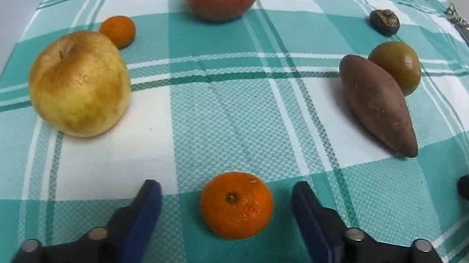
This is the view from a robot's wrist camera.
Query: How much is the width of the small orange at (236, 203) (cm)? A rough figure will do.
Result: 3
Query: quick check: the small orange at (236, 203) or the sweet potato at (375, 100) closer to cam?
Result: small orange
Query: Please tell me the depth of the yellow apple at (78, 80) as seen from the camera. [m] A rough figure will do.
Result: 0.11
